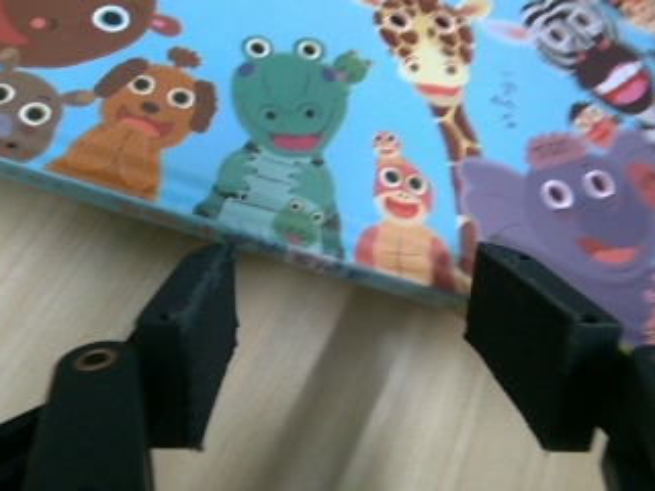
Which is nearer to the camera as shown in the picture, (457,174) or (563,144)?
(457,174)

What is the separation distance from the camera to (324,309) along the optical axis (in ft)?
0.452

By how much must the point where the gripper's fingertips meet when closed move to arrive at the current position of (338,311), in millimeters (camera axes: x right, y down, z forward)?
(-3, 13, 25)

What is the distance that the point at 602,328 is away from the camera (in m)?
0.067

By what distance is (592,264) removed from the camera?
0.137 metres

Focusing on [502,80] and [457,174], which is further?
[502,80]

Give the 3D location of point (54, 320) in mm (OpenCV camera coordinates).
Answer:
(-75, 20, 119)

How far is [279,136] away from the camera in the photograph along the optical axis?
0.394ft

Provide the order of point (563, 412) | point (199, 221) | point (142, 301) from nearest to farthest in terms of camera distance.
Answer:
1. point (563, 412)
2. point (199, 221)
3. point (142, 301)

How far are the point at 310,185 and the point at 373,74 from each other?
54 mm

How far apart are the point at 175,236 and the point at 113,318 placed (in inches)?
1.14

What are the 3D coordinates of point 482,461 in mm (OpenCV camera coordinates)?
(46, 65, 135)

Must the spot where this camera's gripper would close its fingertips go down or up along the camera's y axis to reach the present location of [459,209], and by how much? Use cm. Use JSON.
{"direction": "up", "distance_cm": 1.8}

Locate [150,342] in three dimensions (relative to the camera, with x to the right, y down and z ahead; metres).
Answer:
(-0.027, 0.015, 0.066)

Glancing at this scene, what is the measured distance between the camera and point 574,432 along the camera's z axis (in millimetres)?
73

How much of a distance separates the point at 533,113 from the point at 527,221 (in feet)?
0.168

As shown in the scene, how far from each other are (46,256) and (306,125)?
8.3 cm

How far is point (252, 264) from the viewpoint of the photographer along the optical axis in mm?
137

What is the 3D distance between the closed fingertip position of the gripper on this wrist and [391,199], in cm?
2.4

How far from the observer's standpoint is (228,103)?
0.120m

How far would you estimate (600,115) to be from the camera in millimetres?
171

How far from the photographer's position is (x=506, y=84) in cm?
16.4

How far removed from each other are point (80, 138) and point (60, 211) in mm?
40

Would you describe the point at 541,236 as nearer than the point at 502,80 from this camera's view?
Yes

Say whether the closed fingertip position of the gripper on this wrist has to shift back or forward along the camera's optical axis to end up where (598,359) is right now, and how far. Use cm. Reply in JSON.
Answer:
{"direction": "back", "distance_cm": 4.5}

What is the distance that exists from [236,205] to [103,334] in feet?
0.182

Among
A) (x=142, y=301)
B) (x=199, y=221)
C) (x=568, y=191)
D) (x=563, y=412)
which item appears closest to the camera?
(x=563, y=412)
